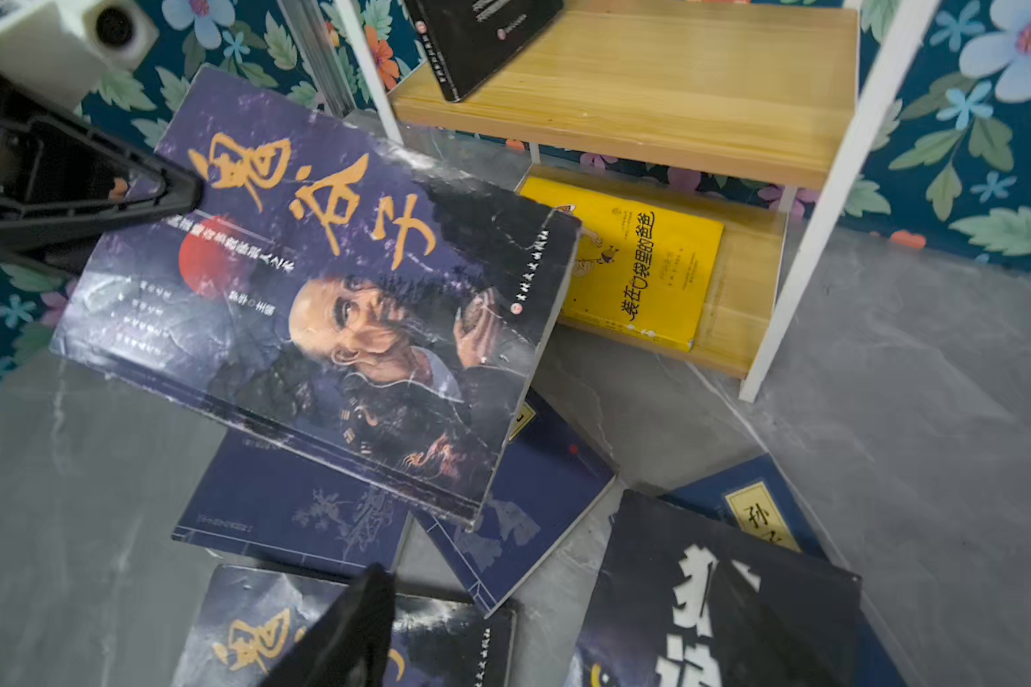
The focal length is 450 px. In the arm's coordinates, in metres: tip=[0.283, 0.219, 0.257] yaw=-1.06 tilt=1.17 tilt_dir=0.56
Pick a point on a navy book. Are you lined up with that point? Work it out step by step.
Navy book: at (551, 480)
Going straight down, the gripper lands at: (579, 679)
Gap right in the picture ≈ -0.013 m
Gap up in the picture ≈ 0.116 m
Picture right, in the arm's axes = (cos(yaw), sin(yaw)) = (cos(-1.06), sin(-1.06)) = (0.489, -0.872)
Picture up, in the arm's axes = (-sin(yaw), cos(yaw)) = (0.872, 0.489)
Move = gap right × picture right + gap up × picture up = -0.013 × (0.489, -0.872) + 0.116 × (0.872, 0.489) = (0.095, 0.068) m
Goal = tip + move = (0.283, 0.219) + (0.095, 0.068) = (0.378, 0.287) m
Length of the move = √(0.095² + 0.068²) = 0.117 m
Lined up (within 0.02 m)? 0.117 ≥ 0.02, so no
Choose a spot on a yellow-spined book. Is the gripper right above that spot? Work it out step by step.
Yellow-spined book: at (649, 248)
Going straight down, the gripper lands at: (579, 679)
Gap right in the picture ≈ 0.086 m
Gap up in the picture ≈ 0.300 m
Picture right, in the arm's axes = (cos(yaw), sin(yaw)) = (cos(-1.06), sin(-1.06)) = (0.489, -0.872)
Picture up, in the arm's axes = (-sin(yaw), cos(yaw)) = (0.872, 0.489)
Move = gap right × picture right + gap up × picture up = 0.086 × (0.489, -0.872) + 0.300 × (0.872, 0.489) = (0.304, 0.072) m
Goal = tip + move = (0.283, 0.219) + (0.304, 0.072) = (0.587, 0.291) m
Length of the move = √(0.304² + 0.072²) = 0.312 m
Lined up (within 0.02 m)? 0.312 ≥ 0.02, so no
